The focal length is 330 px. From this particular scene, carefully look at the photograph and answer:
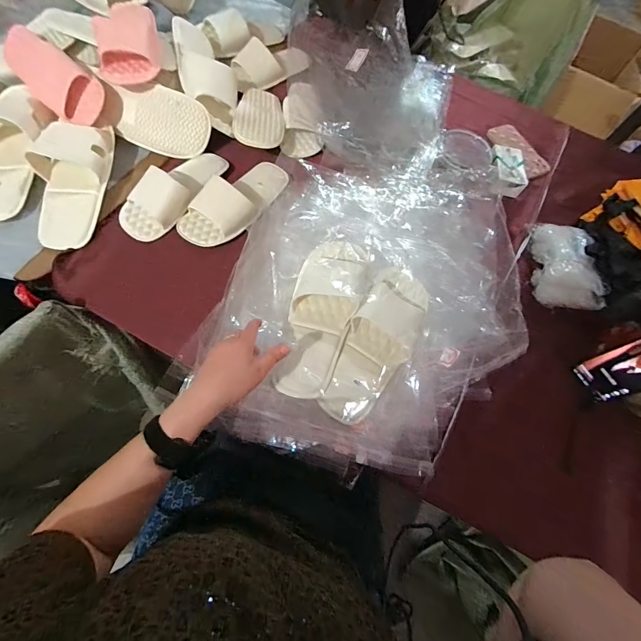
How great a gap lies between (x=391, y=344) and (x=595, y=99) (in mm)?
1724

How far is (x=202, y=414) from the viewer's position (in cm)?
38.2

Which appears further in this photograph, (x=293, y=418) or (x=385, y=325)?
(x=385, y=325)

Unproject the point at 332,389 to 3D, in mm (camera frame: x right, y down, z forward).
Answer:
(19, 105, 506)

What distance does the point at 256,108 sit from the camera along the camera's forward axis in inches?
27.67

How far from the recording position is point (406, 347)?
53.1cm

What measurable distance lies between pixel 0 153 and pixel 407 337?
0.821 meters

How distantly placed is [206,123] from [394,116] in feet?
1.471

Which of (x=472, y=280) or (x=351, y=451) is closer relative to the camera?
(x=351, y=451)

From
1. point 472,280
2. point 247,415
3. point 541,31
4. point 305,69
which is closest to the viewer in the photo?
point 247,415

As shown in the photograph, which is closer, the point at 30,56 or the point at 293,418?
the point at 293,418

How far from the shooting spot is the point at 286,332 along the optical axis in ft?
1.776

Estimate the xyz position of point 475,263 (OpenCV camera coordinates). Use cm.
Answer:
(29.1, -10.8, 62.2)

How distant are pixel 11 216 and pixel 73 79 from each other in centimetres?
27.0

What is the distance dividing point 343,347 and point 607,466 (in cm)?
48.6

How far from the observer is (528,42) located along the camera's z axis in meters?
1.089

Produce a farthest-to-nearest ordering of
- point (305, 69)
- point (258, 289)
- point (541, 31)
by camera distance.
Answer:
1. point (541, 31)
2. point (305, 69)
3. point (258, 289)

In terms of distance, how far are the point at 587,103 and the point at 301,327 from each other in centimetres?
180.9

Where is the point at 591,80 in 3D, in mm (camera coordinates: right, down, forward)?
(1209, -1072, 1481)

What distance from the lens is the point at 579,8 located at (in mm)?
953

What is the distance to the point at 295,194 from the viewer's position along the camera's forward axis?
614 mm

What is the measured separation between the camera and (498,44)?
1.068m

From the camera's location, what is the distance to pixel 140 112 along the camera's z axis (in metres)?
0.644
